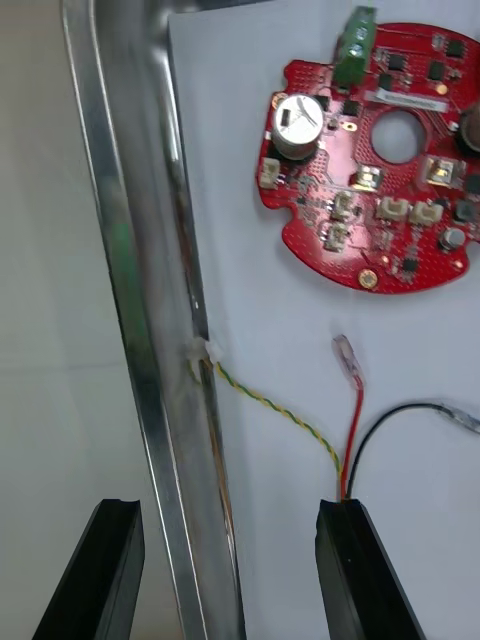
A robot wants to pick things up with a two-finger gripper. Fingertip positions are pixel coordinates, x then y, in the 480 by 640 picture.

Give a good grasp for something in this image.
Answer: [[239, 123], [351, 145]]

